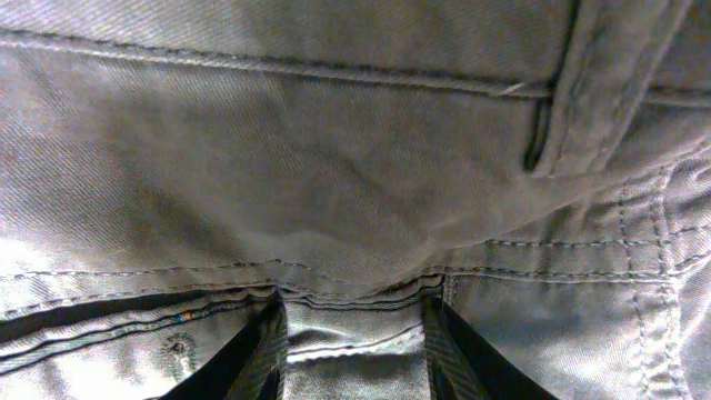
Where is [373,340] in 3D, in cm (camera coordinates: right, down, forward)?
(0.6, 4.0, 10.0)

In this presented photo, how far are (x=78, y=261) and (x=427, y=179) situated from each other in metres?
0.080

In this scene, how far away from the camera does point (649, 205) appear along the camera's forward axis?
93 millimetres

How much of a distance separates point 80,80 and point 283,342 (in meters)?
0.072

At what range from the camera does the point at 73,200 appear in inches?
2.90

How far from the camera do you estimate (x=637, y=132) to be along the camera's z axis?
8.0cm

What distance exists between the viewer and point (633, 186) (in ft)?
0.306

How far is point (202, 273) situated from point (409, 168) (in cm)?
5.6

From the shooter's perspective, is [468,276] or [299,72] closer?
[299,72]

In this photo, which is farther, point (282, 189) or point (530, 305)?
point (530, 305)

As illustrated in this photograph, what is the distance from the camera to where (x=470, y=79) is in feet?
0.234

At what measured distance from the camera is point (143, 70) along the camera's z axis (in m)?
0.066

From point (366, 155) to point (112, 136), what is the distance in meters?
0.051

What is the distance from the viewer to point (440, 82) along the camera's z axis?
0.071 m

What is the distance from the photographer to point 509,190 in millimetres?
83

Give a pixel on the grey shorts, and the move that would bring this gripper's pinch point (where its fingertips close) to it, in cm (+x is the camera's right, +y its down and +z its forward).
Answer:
(356, 167), offset (0.1, -4.2, -1.7)

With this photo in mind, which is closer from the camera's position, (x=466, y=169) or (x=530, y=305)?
(x=466, y=169)

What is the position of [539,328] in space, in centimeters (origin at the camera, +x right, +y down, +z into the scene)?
(5.4, 3.8, 10.3)
